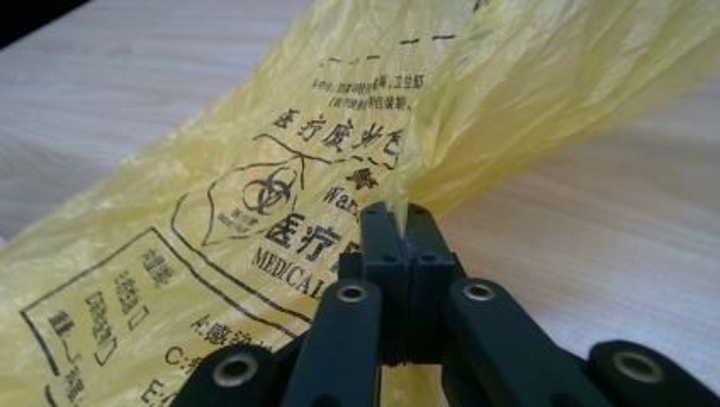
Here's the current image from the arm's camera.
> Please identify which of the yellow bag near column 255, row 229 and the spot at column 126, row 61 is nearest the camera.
The yellow bag near column 255, row 229
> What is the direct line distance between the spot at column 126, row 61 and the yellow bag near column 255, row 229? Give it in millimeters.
294 mm
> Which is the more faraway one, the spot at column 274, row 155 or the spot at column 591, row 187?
The spot at column 274, row 155
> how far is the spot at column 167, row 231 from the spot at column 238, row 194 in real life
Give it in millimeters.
41 mm
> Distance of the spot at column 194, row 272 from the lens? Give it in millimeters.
174 mm
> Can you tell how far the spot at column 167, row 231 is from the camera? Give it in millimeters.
193 mm
